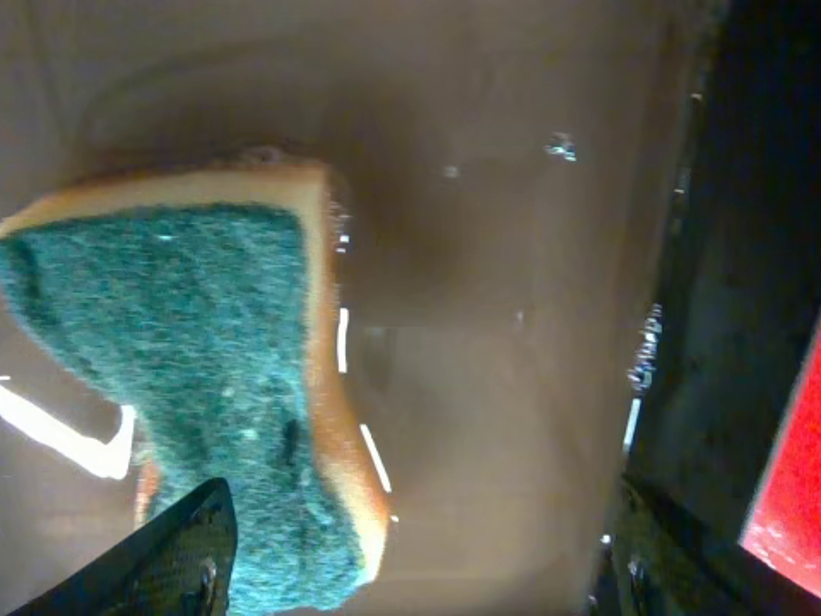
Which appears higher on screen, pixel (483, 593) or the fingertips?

the fingertips

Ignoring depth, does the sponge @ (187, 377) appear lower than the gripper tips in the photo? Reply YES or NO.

NO

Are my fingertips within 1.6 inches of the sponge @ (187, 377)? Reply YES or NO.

NO

